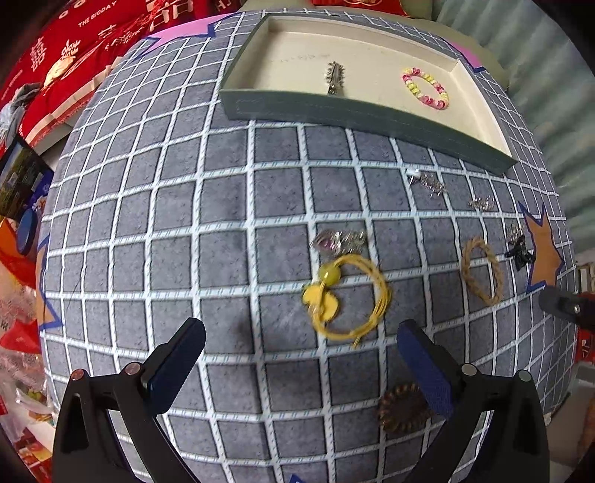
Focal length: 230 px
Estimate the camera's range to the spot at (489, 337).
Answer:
Around 0.138 metres.
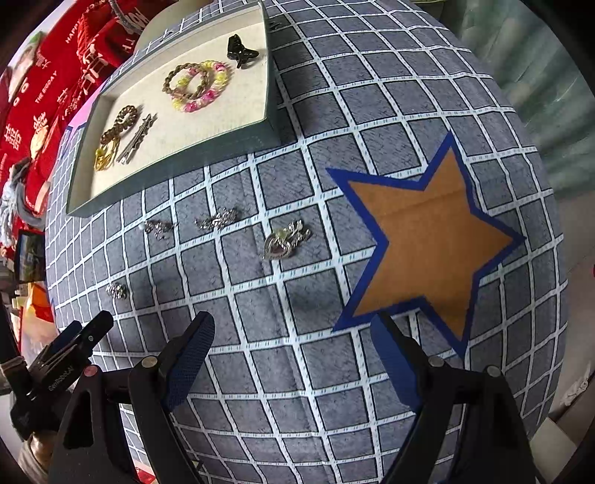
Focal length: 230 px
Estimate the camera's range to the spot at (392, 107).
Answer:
Around 0.135 metres.
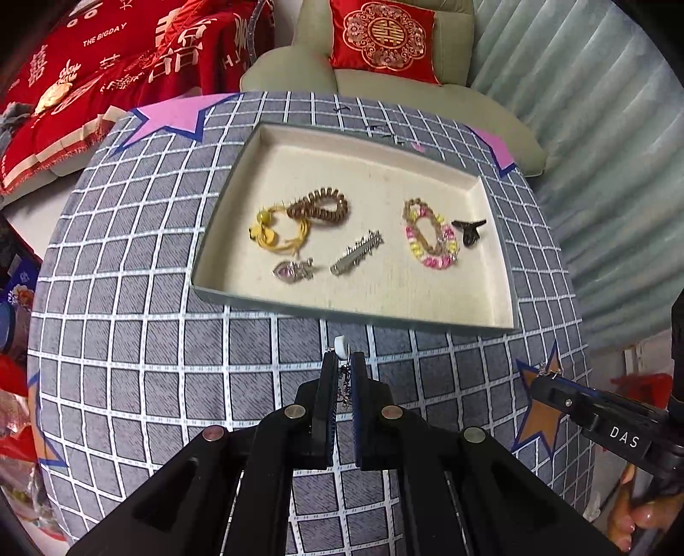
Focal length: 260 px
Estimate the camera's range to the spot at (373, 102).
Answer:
Around 0.369 metres.
